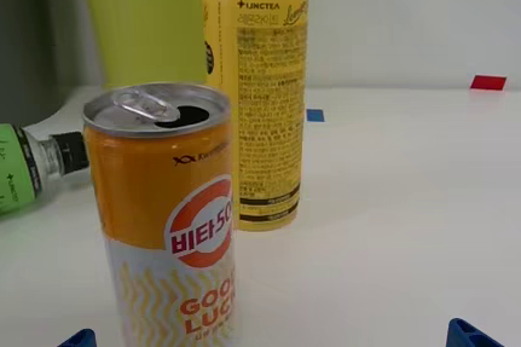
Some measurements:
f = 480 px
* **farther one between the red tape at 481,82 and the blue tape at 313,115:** The red tape
